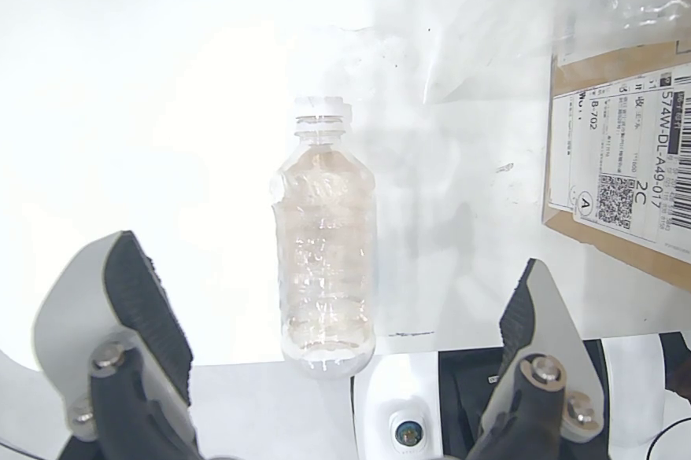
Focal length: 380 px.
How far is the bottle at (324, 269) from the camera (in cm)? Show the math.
Physical size ≈ 18.0 cm
Edges: (324, 97), (324, 377)
Size in the image = 377 − 97 = 280 px
Distance from the camera = focal length × physical size / size in the image = 380 × 18.0 / 280 = 24.4 cm
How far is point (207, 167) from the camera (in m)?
0.270
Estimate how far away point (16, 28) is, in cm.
24.1
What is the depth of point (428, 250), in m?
0.291
